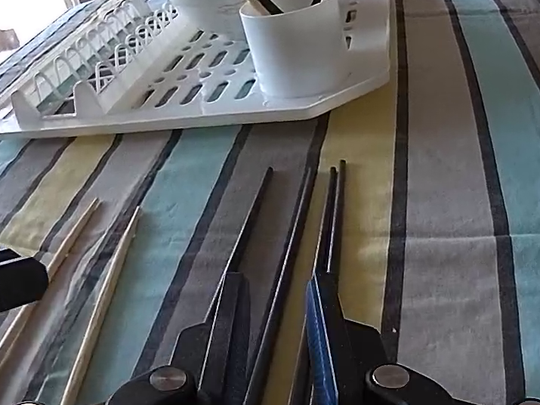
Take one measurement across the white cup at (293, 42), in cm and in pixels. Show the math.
True size: about 6.3 cm
Endpoints: (250, 51), (343, 33)
Apparent size = sqrt((343 - 250)^2 + (51 - 33)^2) = 95 px
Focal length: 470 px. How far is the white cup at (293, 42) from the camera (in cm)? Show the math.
Distance = focal length * true size / apparent size = 470 * 6.3 / 95 = 31.2 cm
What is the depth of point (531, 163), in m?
0.233
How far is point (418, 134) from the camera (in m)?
0.273
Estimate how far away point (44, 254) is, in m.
0.254
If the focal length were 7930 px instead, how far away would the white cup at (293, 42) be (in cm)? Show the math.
Distance = focal length * true size / apparent size = 7930 * 6.3 / 95 = 525.9 cm
